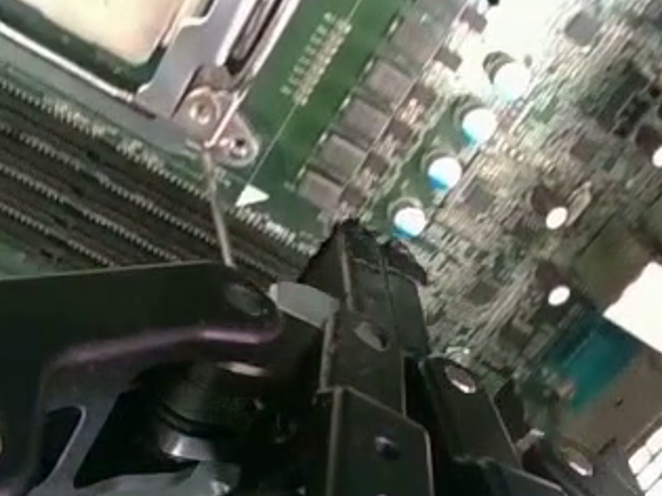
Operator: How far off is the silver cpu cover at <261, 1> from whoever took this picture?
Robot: 19.0 centimeters
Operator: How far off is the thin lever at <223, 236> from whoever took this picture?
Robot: 21.3 centimeters
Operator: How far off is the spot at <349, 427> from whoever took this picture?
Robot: 9.0 centimeters
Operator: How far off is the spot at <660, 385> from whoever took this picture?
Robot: 20.4 centimeters
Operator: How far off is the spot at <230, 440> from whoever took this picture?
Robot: 10.9 centimeters
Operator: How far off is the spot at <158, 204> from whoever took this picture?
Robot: 21.3 centimeters
